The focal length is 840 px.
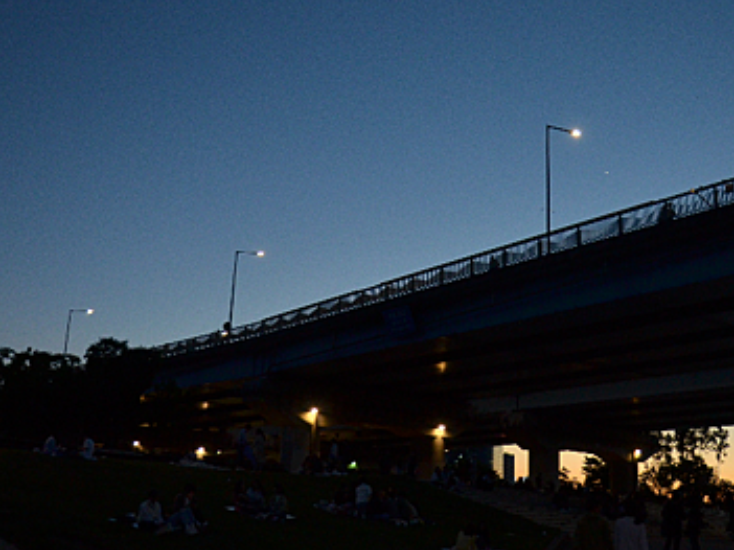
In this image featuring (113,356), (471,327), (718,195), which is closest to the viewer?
(718,195)

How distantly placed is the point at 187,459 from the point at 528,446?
30104 mm

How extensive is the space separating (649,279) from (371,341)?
719 inches

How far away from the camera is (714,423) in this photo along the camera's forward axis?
5947 centimetres

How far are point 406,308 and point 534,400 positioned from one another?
1897 centimetres

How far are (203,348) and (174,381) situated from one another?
2.96 metres

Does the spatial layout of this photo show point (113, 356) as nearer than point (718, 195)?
No

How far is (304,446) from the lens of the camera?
195 feet

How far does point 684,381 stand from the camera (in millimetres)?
46463

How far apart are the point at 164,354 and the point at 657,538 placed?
3947 centimetres

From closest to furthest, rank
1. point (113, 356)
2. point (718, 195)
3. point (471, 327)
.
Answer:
point (718, 195) < point (471, 327) < point (113, 356)

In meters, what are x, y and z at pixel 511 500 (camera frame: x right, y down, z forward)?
(6.95, 10.85, 40.19)

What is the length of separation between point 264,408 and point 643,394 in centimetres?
2472

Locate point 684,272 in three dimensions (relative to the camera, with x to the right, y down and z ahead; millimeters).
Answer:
(11452, -66, 29592)

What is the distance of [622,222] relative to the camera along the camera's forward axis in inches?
1243

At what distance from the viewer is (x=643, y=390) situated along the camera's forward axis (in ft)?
160

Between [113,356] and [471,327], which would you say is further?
[113,356]

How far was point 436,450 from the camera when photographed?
62571 millimetres

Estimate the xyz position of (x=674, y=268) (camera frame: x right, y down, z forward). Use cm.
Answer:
(1124, -22, 3004)

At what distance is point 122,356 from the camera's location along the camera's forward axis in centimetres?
5550

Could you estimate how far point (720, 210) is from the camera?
28.0 metres

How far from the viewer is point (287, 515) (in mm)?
22245
